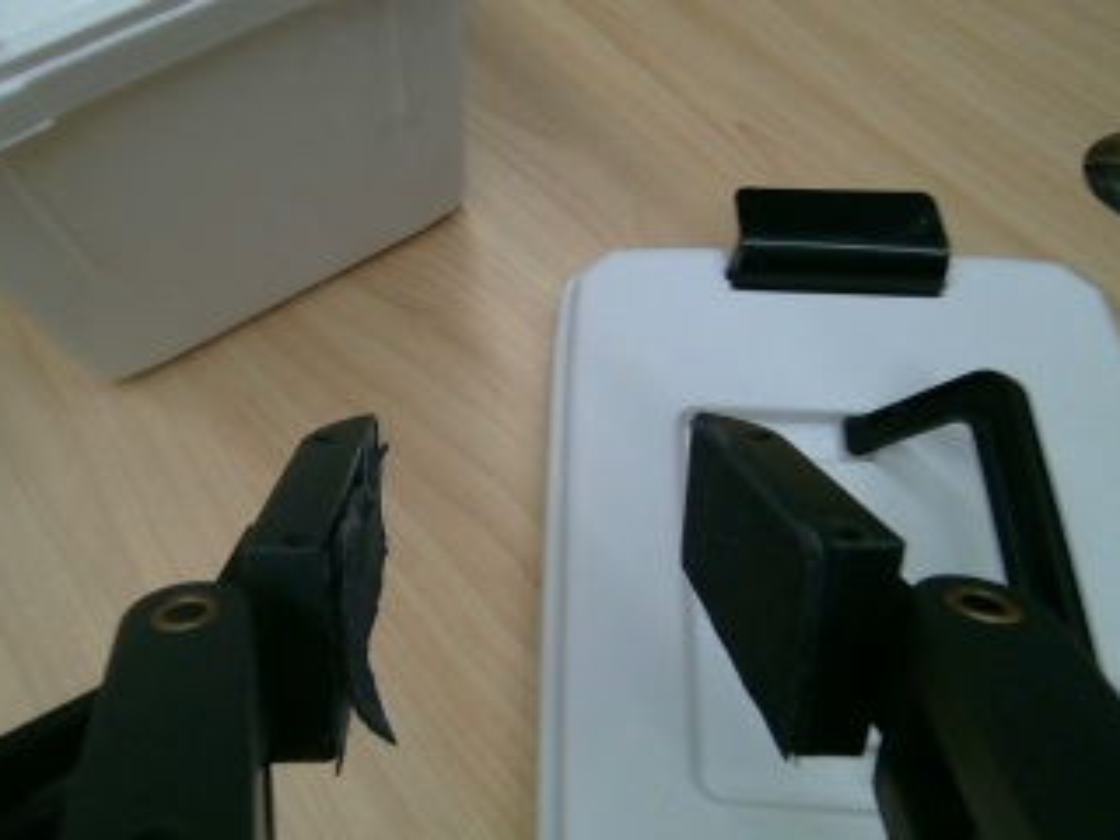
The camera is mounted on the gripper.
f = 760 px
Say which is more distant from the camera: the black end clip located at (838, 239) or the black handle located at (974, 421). the black end clip
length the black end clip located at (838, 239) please 2.5 inches
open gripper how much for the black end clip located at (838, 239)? 1.4 inches
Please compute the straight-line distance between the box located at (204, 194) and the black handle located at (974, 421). 8.6 inches
